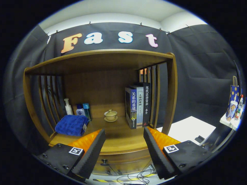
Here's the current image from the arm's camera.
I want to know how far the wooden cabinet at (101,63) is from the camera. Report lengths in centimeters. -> I'd estimate 32.4 cm.
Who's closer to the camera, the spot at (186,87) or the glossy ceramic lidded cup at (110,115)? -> The glossy ceramic lidded cup at (110,115), it seems.
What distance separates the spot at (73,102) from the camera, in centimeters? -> Estimated at 53.8 cm.
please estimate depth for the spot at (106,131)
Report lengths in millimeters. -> About 414 mm from the camera.
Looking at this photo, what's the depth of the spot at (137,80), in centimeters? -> It's roughly 59.5 cm from the lens.
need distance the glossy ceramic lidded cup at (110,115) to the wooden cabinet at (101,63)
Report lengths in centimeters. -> I get 34.3 cm.
